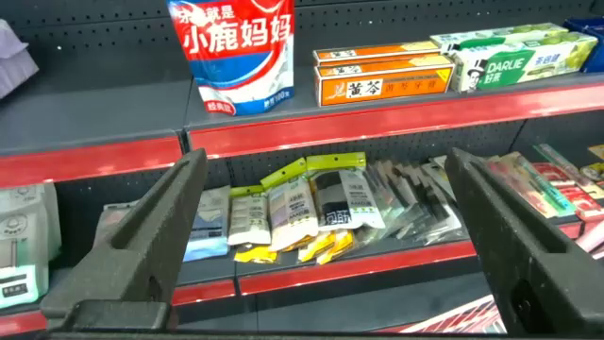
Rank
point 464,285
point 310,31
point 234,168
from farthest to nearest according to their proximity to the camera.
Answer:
point 464,285
point 234,168
point 310,31

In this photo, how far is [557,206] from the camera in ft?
2.94

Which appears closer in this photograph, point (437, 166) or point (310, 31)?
point (310, 31)

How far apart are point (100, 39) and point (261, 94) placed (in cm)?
39.8

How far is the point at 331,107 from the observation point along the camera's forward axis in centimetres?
41.7

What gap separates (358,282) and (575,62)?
2.863ft

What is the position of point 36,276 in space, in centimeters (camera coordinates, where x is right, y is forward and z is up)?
(-57.0, 66.8, -23.1)

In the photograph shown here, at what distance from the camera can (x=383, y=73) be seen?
15.87 inches

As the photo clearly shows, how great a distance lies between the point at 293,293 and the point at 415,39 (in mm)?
841

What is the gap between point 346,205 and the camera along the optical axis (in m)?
0.72

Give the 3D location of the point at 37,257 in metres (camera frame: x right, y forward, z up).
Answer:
(-0.574, 0.674, -0.192)

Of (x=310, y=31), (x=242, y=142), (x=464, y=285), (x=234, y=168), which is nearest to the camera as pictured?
(x=242, y=142)

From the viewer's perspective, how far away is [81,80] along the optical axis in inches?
19.76

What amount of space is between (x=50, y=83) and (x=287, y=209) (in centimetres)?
50.8

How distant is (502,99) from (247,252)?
1.914 ft

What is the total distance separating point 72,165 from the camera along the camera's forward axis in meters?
0.39

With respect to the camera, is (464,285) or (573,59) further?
(464,285)

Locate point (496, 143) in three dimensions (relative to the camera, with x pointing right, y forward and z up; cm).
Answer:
(63.1, 99.8, 8.4)

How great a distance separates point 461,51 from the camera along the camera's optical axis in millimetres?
429

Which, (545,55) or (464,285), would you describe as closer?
(545,55)

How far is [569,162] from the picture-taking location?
987 millimetres

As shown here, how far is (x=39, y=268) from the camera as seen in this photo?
67.4 centimetres

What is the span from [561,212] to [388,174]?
0.50 m
